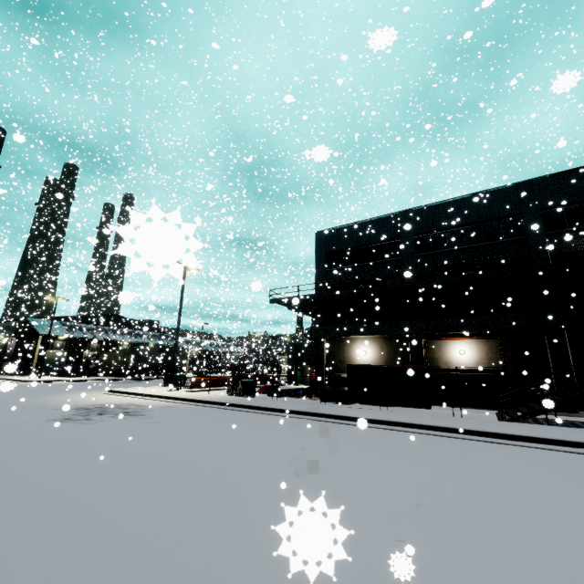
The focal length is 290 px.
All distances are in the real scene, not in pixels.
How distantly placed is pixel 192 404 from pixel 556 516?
15703 millimetres

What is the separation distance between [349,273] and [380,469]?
2065 centimetres

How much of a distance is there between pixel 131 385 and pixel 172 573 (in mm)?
31930

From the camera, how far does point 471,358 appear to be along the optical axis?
65.5ft

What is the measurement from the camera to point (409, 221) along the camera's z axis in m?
24.1

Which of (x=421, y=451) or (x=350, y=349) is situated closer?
(x=421, y=451)

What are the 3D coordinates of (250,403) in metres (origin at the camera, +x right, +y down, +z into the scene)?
(-2.18, 5.86, 15.30)

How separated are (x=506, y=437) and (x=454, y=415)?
4.86 m

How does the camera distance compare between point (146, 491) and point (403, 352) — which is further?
point (403, 352)

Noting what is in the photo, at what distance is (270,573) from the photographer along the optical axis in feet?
10.5

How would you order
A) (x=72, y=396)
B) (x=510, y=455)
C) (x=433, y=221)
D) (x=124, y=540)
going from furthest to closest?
(x=433, y=221), (x=72, y=396), (x=510, y=455), (x=124, y=540)

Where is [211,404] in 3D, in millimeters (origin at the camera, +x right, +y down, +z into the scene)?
(-4507, 6290, 16297)

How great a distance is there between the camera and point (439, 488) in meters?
5.59

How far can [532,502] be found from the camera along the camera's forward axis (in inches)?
201

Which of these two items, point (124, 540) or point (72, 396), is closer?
point (124, 540)

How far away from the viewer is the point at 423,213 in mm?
23875

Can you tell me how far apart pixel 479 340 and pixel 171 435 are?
1980 centimetres

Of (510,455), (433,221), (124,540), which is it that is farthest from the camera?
(433,221)

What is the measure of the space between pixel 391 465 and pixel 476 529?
111 inches

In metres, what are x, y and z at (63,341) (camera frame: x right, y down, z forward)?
(-35.20, 7.66, 44.97)

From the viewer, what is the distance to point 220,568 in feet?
10.7

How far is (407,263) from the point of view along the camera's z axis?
23.5 metres

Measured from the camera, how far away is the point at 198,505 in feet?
15.5
